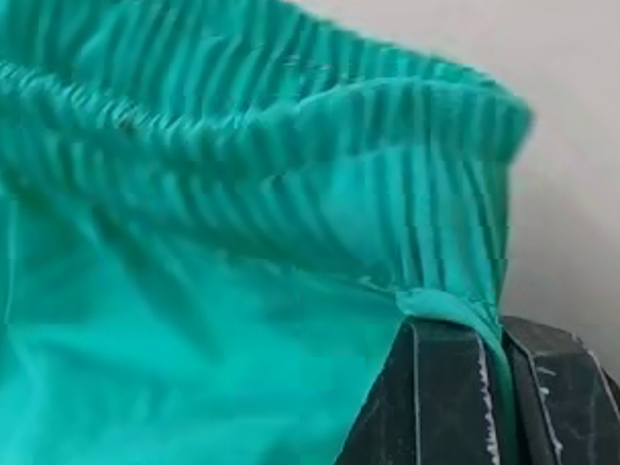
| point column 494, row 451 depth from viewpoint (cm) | 6.3 |
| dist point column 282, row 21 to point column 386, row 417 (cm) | 6.0 |
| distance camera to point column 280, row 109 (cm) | 9.9 |
